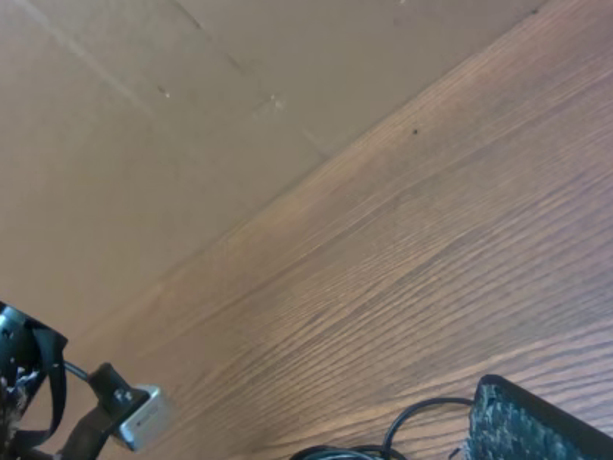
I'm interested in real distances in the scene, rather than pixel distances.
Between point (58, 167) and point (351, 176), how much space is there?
44.8cm

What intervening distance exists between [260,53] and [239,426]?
438mm

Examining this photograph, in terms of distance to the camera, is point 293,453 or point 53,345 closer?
point 53,345

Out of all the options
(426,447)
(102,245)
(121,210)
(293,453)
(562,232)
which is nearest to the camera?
(426,447)

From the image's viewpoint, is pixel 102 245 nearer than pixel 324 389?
No

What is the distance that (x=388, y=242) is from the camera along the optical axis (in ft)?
1.68

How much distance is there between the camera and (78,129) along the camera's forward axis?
658 millimetres

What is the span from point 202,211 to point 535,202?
0.49 metres

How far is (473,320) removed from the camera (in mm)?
394

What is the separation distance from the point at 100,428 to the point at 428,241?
0.33 meters

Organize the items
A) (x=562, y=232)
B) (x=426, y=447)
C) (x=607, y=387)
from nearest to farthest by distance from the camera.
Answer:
(x=607, y=387) < (x=426, y=447) < (x=562, y=232)

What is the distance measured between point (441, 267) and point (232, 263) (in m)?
0.35

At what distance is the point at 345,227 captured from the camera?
1.876 feet

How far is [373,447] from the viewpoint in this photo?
0.38 meters

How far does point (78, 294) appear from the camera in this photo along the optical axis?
89.0cm

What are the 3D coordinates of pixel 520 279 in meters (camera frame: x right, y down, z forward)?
(0.162, 0.038, 0.389)

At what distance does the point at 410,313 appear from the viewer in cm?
43.9

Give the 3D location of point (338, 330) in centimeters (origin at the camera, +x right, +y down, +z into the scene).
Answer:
(2.9, 10.0, 48.3)

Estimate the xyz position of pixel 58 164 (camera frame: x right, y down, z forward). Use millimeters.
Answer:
(-385, -102, 698)

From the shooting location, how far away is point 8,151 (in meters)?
0.68

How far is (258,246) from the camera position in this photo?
0.68m

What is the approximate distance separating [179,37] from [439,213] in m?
0.38

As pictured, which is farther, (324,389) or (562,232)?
(324,389)
